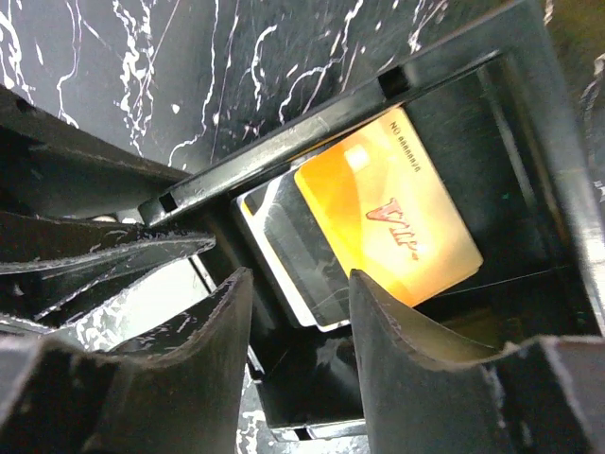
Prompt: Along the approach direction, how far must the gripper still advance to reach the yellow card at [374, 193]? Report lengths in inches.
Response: About 1.6 in, forward only.

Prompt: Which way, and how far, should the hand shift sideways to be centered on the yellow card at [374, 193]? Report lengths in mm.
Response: Best guess: 34 mm to the right.

